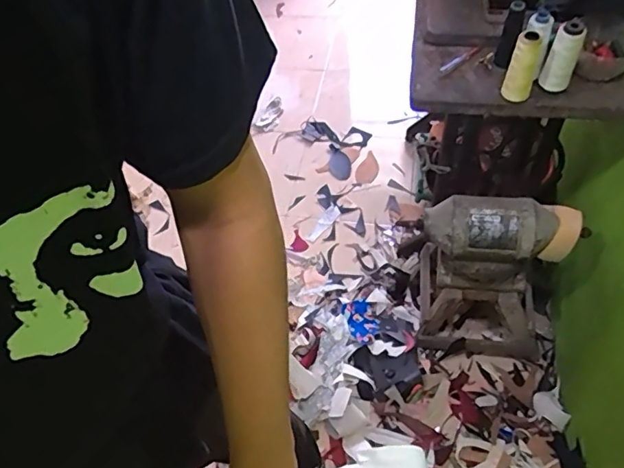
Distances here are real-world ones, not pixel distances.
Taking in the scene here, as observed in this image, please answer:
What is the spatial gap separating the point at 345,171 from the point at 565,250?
3.110 ft

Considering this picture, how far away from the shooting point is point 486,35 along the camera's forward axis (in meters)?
0.95

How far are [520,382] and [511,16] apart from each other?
2.967 feet

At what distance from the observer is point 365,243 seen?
65.71 inches

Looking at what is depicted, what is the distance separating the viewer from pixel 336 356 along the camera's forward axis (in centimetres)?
139.5

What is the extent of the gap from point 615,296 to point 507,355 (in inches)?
14.30

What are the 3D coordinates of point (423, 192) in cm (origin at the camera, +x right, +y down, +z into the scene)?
(35.1, -13.1, 163.2)

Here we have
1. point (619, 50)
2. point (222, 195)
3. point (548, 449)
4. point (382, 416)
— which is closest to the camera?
point (222, 195)

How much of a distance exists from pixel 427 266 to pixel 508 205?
0.37m

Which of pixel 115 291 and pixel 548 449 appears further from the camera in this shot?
pixel 548 449

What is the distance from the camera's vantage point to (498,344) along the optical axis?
52.89 inches

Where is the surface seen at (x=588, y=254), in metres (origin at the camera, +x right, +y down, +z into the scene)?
(0.639, 0.048, 1.195)

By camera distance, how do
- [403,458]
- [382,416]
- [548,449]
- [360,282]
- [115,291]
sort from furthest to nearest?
[360,282], [382,416], [548,449], [403,458], [115,291]

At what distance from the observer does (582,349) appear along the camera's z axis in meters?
1.21

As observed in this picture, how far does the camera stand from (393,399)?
1314 mm

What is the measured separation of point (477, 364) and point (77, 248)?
129.0cm

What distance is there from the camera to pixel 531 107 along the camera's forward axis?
883 millimetres

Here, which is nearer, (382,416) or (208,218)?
(208,218)

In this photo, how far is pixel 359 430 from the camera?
128.2cm

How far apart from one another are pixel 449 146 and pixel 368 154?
0.57 m

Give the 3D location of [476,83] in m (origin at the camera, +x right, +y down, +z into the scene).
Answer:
(0.293, -0.268, 0.921)

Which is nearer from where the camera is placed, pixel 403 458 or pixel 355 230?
pixel 403 458

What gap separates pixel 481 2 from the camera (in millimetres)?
1016
